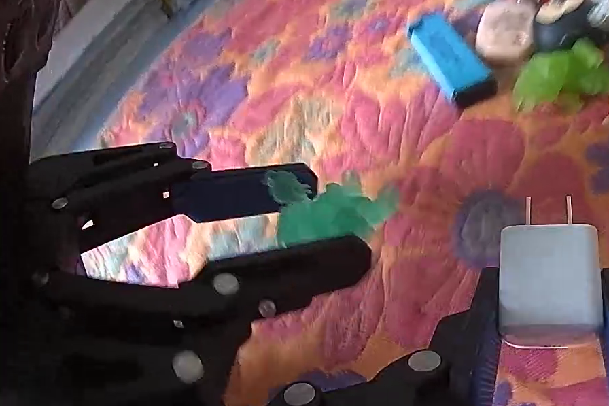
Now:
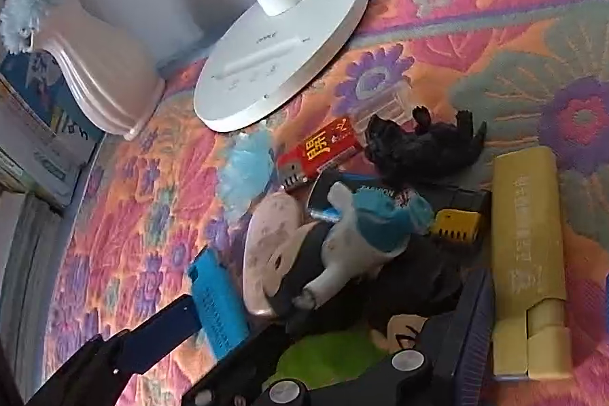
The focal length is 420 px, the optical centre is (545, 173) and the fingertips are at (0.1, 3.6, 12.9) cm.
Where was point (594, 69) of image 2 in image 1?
out of view
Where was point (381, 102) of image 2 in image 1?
out of view
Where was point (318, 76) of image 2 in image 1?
out of view
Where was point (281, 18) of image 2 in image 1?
out of view
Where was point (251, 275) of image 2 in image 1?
[489, 31]
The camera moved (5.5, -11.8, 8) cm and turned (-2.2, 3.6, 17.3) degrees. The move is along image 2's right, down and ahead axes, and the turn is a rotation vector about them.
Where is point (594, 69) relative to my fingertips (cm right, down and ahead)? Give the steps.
In image 1: out of view, so can't triangulate
Depth ≈ 17.8 cm
Right of the camera = (x − centre x) × depth / focal length = (594 − 545) × 17.8 / 420 = 2.1 cm
Down from the camera = (y − centre y) × depth / focal length = (69 − 173) × 17.8 / 420 = -4.4 cm
From the fingertips = (right, down, depth) − fingertips = (2.1, -4.4, 17.8) − (0.1, 3.6, 12.9) = (2.0, -8.0, 4.9) cm
Between the fingers? no
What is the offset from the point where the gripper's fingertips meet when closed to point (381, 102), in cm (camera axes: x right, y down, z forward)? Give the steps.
In image 1: out of view, so can't triangulate
Depth ≈ 18.3 cm
Right of the camera ≈ -7.6 cm
Down from the camera ≈ -3.3 cm
From the fingertips = (right, down, depth) − fingertips = (-7.6, -3.3, 18.3) − (0.1, 3.6, 12.9) = (-7.7, -6.9, 5.4) cm
Between the fingers? no
